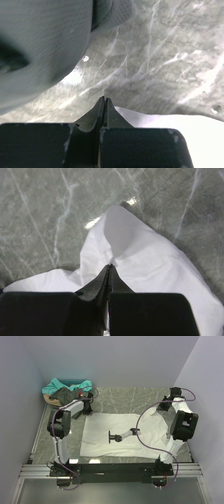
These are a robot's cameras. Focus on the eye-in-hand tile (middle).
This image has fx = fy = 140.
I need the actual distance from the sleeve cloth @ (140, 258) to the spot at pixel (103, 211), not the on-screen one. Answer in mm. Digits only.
90
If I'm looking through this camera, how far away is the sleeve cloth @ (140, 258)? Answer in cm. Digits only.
20.9
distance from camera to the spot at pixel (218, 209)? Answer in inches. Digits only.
5.8
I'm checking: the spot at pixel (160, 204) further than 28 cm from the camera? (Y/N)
N
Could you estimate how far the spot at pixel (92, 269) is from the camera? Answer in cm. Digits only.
24.6
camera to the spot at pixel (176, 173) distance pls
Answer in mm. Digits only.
148
